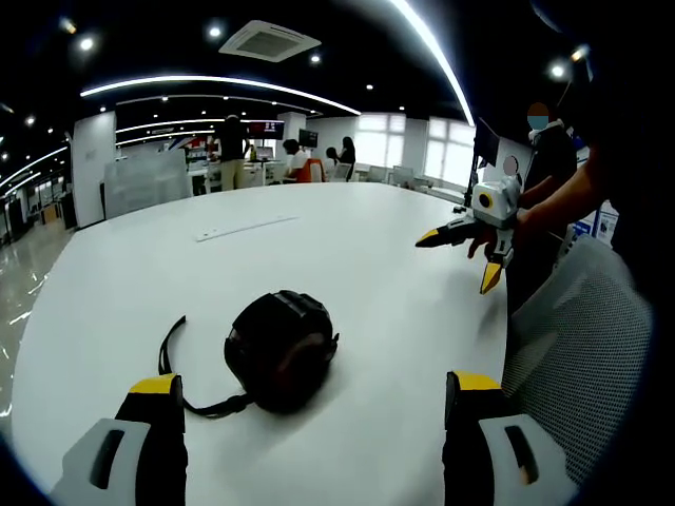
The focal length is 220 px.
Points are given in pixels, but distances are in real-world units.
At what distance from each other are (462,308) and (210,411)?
1.132 ft

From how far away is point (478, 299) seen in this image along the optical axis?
311mm

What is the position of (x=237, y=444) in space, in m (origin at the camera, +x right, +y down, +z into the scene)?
(-0.069, 0.138, 0.123)

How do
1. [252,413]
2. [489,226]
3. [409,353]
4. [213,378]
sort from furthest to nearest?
1. [489,226]
2. [409,353]
3. [213,378]
4. [252,413]

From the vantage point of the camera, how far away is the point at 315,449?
12.9 cm

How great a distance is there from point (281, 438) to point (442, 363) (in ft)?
0.587

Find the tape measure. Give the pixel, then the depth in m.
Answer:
[280,348], 0.135 m

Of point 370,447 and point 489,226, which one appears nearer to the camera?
point 370,447

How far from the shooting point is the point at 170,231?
491 mm

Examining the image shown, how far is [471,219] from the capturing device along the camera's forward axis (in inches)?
11.81

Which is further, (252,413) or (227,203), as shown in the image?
(227,203)

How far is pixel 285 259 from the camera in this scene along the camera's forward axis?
388mm

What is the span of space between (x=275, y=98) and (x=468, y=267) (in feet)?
19.155

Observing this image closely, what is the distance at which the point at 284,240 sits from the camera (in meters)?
0.461

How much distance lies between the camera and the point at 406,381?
0.619ft

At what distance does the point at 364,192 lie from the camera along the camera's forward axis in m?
1.081

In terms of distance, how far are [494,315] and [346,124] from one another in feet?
22.771

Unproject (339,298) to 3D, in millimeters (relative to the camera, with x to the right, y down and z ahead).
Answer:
(17, 42, 301)
